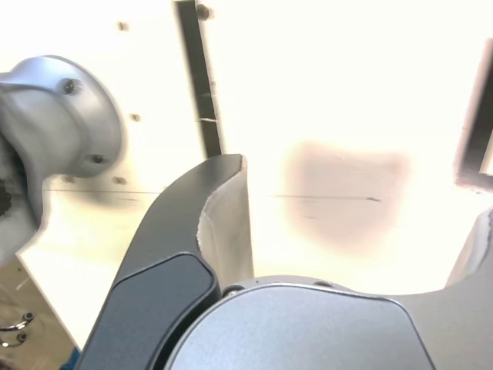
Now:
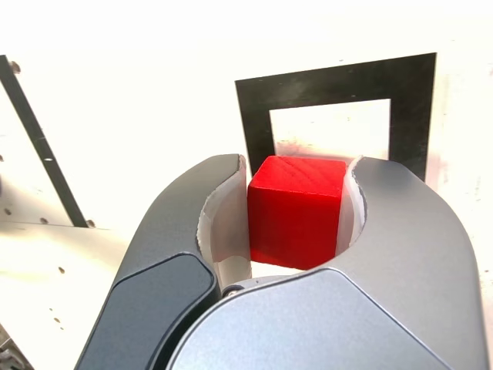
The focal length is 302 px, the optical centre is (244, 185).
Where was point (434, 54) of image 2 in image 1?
out of view
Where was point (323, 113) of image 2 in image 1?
out of view
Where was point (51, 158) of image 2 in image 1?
[212, 118]
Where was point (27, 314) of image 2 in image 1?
[97, 295]
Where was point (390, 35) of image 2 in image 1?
out of view
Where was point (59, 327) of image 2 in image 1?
hidden
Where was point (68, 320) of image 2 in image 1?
hidden
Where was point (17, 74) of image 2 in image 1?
[205, 20]
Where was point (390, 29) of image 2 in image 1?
out of view
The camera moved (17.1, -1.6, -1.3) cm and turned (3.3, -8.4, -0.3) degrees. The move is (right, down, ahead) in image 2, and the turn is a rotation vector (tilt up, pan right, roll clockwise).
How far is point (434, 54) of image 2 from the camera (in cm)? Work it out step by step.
Same point in image 1: out of view, so can't triangulate
Estimated depth ≈ 13.1 cm
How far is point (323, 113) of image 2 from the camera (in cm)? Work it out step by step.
Same point in image 1: out of view, so can't triangulate
Estimated depth ≈ 15.9 cm
